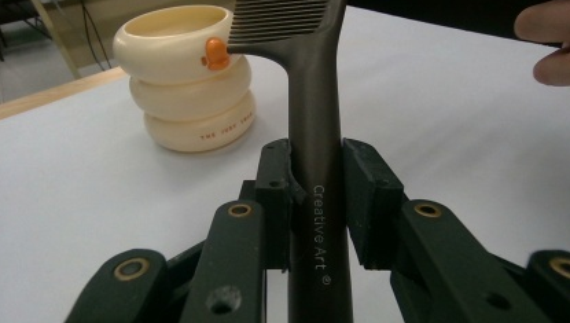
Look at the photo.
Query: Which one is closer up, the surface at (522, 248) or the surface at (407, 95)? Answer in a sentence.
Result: When the surface at (522, 248) and the surface at (407, 95) are compared by distance to the camera, the closer is the surface at (522, 248).
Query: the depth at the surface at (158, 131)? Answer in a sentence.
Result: The estimated depth of the surface at (158, 131) from the camera is 10.0 in.
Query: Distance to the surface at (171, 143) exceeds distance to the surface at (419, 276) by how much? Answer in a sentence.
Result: The depth gap between the surface at (419, 276) and the farther surface at (171, 143) is 7.4 in.
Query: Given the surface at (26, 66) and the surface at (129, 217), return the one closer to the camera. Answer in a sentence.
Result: Checking the surface at (26, 66) against the surface at (129, 217), the one with less depth is the surface at (129, 217).
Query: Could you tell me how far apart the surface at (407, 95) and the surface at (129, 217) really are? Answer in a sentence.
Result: As the crow flies, the surface at (407, 95) to the surface at (129, 217) is 11.2 in.
